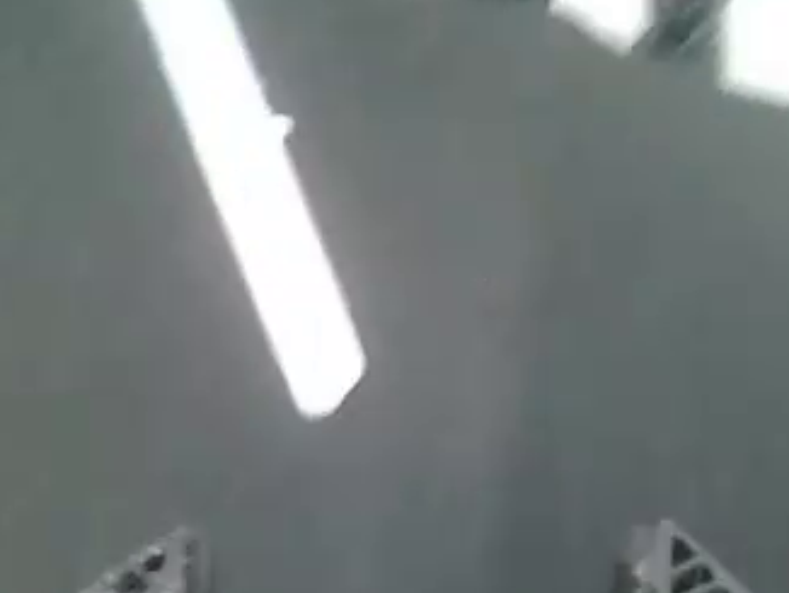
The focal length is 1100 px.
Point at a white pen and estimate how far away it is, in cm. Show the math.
Position in the image: (238, 144)
Endpoints: (194, 157), (289, 121)
Apparent size = √((289 − 194)² + (157 − 121)²) = 102 px
Real size ≈ 2.5 cm
Depth = focal length × real size / apparent size = 1100 × 2.5 / 102 = 27.0 cm
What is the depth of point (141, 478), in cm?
24.0
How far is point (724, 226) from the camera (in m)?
0.28
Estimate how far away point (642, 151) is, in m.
0.28
